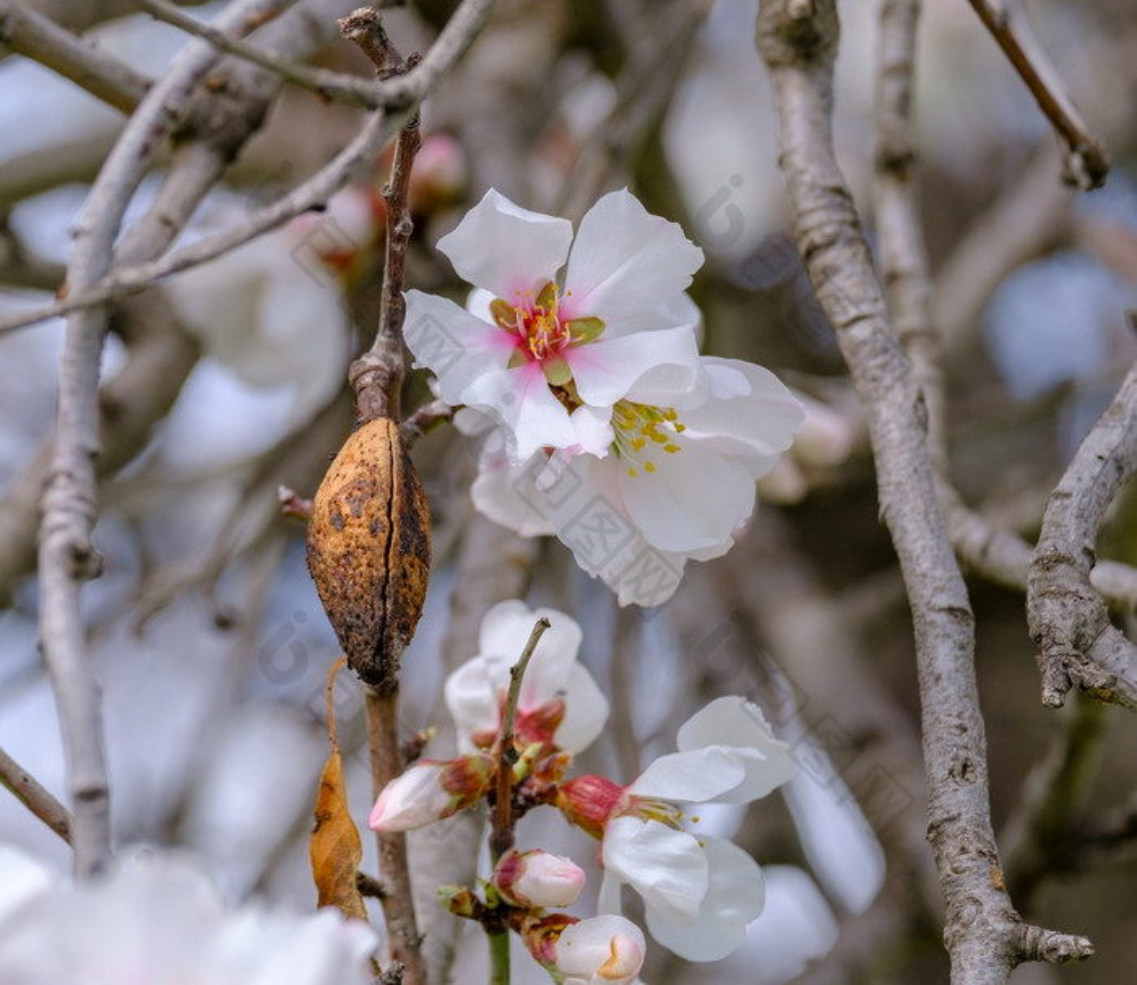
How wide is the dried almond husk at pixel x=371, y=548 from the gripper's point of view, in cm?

1.6cm

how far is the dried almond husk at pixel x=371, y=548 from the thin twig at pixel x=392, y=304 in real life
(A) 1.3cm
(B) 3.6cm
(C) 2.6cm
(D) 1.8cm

(B)

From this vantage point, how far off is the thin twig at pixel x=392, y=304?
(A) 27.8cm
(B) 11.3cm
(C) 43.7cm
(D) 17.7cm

(A)

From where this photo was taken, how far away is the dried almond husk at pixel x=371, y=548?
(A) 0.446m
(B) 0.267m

(B)

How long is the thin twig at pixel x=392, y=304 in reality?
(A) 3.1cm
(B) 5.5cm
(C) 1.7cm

(B)

